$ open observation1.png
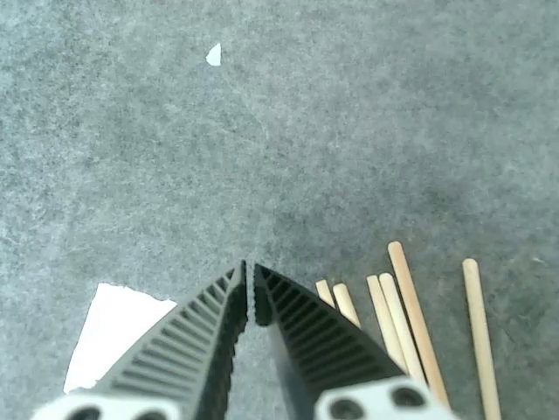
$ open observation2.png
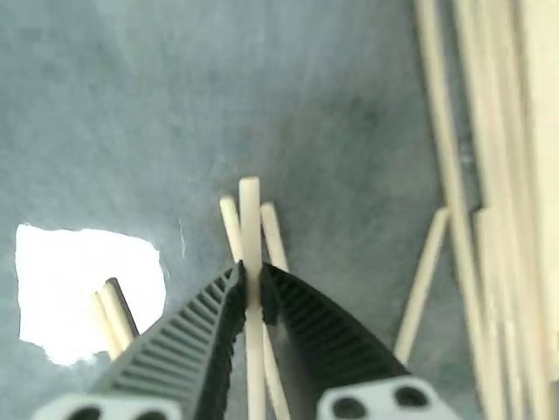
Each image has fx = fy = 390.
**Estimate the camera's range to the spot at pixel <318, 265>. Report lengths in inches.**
Approx. 6.3 inches

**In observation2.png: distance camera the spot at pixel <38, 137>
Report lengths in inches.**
Approx. 5.5 inches

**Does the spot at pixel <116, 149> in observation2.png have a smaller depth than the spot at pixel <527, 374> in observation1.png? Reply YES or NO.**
YES

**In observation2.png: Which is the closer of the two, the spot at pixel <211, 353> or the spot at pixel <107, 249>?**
The spot at pixel <211, 353>

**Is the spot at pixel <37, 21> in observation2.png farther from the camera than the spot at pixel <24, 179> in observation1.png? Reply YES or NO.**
NO

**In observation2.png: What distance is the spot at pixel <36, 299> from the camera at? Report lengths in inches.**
Approx. 5.9 inches

